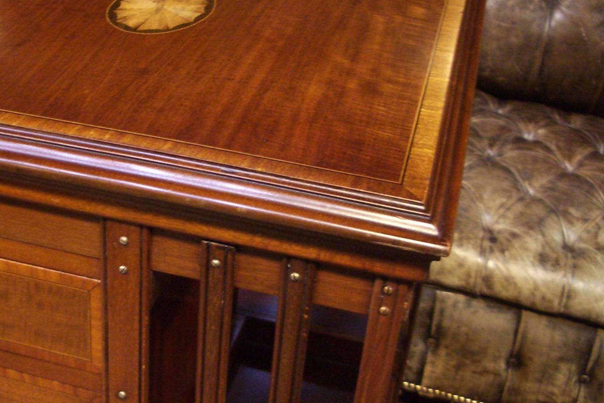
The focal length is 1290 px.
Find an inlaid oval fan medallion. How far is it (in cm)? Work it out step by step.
Position in the image: (160, 8)
Edge pixels: (107, 15), (215, 1)
Size in the image = sqrt((215 - 107)^2 + (15 - 1)^2) = 109 px
Physical size: about 7.7 cm
Depth = focal length * physical size / size in the image = 1290 * 7.7 / 109 = 91.1 cm
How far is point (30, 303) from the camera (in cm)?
79.4
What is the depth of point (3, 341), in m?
0.81
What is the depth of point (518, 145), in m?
1.15
